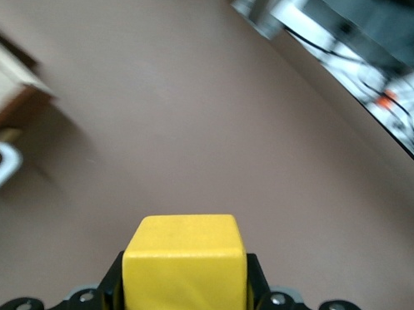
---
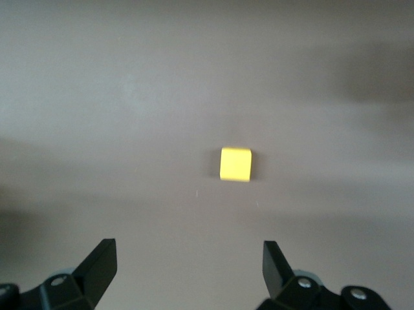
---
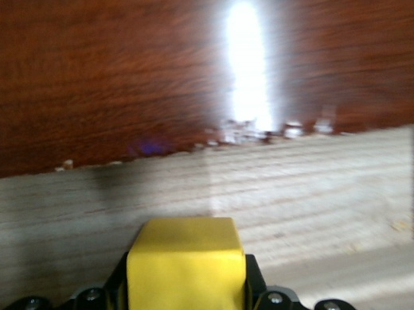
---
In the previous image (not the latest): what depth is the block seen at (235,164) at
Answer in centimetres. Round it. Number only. 41
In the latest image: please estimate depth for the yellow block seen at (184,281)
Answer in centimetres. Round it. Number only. 13
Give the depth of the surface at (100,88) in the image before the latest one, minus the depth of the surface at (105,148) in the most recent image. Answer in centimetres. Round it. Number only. 39
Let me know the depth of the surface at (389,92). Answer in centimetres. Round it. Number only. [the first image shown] 52
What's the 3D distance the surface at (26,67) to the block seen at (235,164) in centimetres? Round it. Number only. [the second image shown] 47
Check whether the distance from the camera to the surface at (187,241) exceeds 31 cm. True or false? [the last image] false
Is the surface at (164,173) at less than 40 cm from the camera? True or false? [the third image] true
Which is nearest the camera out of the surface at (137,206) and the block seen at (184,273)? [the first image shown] block seen at (184,273)
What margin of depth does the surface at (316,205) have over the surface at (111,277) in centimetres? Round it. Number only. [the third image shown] 8
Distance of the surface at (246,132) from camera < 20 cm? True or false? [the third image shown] true
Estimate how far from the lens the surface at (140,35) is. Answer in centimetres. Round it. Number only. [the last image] 10
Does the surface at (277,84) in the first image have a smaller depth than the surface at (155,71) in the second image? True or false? false
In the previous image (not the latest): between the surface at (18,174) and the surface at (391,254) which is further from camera surface at (18,174)
